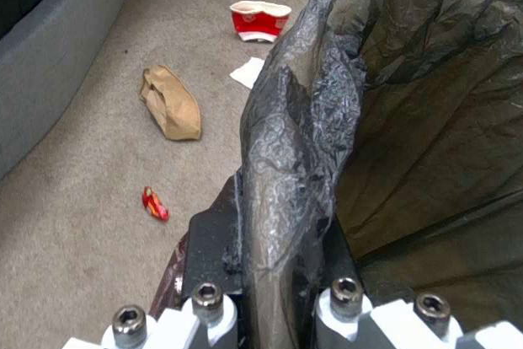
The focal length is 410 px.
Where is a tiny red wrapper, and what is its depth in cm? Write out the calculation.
Position in the image: (155, 202)
Edges: (143, 190), (164, 221)
Size in pixels = √((164 - 143)² + (221 - 190)²) = 37 px
Actual size ≈ 6.5 cm
Distance = focal length · actual size / size in pixels = 410 · 6.5 / 37 = 72.0 cm
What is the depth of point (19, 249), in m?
0.686
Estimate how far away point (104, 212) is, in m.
0.746
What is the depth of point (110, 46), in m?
1.078
